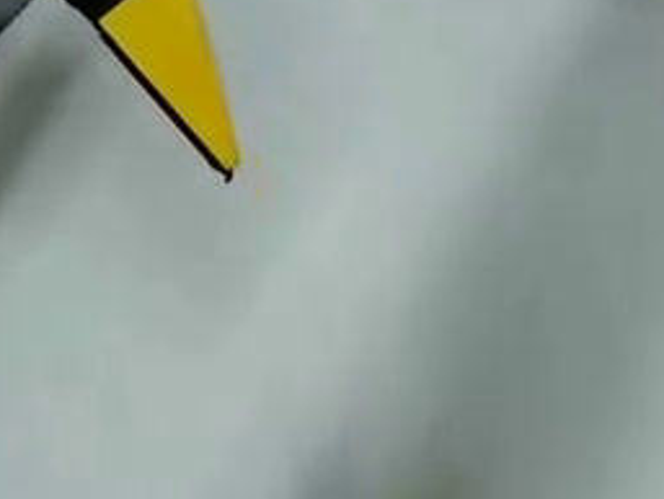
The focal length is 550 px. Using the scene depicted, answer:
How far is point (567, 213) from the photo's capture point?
0.182 metres

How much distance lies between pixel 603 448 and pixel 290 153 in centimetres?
14.5

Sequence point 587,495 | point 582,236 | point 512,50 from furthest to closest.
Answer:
point 512,50, point 582,236, point 587,495

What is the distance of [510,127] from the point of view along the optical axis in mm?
197

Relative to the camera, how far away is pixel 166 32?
0.109m

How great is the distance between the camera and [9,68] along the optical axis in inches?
9.19

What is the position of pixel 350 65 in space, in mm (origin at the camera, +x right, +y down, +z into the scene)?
(6, -74, 211)

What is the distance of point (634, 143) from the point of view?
19.4cm

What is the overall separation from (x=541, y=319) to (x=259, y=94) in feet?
0.432

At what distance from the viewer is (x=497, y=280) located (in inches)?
6.80

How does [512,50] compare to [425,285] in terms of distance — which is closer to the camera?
[425,285]

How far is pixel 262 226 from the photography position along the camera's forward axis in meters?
0.184

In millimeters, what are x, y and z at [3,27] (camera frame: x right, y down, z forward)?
(-183, -142, 258)

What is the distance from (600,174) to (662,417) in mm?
91

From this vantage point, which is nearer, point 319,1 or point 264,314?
point 264,314

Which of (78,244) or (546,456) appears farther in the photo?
(78,244)

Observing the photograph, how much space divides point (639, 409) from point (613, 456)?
0.73 inches

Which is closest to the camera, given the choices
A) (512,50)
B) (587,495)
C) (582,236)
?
(587,495)

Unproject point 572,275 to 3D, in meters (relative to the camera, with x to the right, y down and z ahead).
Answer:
(0.080, 0.005, 0.173)

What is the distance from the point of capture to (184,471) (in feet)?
0.504

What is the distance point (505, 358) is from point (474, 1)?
0.532 ft

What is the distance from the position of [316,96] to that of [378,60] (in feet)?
0.099

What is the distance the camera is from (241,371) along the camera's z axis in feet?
0.542
